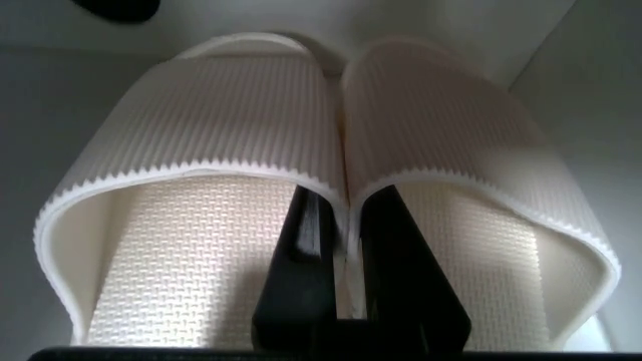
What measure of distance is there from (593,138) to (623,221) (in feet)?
0.145

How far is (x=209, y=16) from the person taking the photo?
18.2 cm

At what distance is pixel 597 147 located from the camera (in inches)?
6.41

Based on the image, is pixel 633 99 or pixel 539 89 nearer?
pixel 633 99

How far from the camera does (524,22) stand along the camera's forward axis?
189mm

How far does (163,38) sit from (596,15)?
0.234 m

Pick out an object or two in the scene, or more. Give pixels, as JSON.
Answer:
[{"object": "white slippers", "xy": [201, 130]}]

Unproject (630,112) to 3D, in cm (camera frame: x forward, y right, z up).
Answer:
(14.8, 14.2, 3.1)

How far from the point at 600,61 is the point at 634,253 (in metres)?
0.094

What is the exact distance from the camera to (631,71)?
148mm

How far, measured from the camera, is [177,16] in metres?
0.181

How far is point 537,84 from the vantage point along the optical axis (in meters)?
0.207

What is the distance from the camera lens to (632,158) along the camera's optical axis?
14.6 cm

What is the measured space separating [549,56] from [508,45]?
0.024m

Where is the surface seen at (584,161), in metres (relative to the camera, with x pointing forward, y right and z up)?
(0.169, 0.139, 0.009)

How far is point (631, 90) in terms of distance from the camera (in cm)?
14.8
